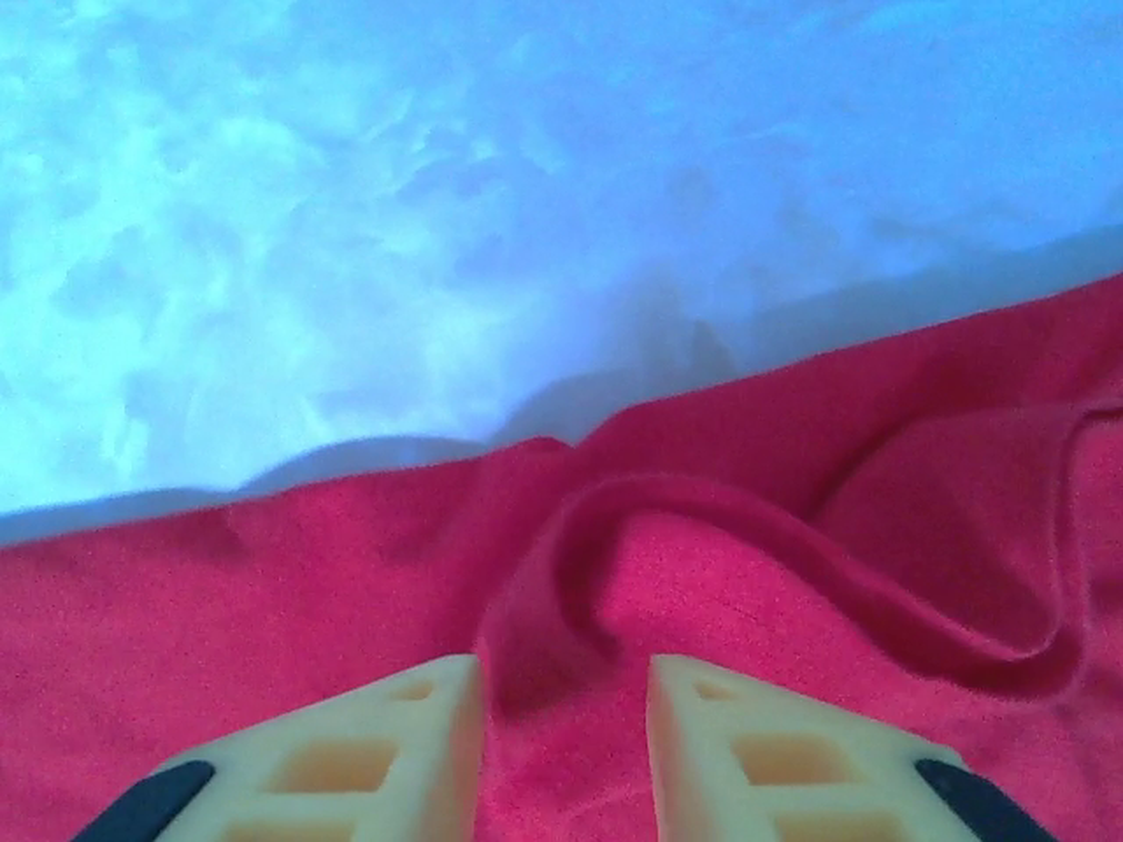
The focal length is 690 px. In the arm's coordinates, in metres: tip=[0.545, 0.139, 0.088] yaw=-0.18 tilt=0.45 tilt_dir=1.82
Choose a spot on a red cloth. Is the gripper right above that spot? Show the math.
Red cloth: at (874, 527)
Where the gripper would land: (607, 600)
Gap right in the picture ≈ 0.052 m
Gap up in the picture ≈ 0.014 m
Picture right, in the arm's axes = (cos(yaw), sin(yaw)) = (cos(-0.18), sin(-0.18)) = (0.984, -0.179)
Picture up, in the arm's axes = (-sin(yaw), cos(yaw)) = (0.179, 0.984)
Move = gap right × picture right + gap up × picture up = 0.052 × (0.984, -0.179) + 0.014 × (0.179, 0.984) = (0.054, 0.004) m
Goal = tip + move = (0.545, 0.139) + (0.054, 0.004) = (0.599, 0.143) m
Length of the move = √(0.054² + 0.004²) = 0.054 m
Lined up (within 0.02 m)? 0.054 ≥ 0.02, so no
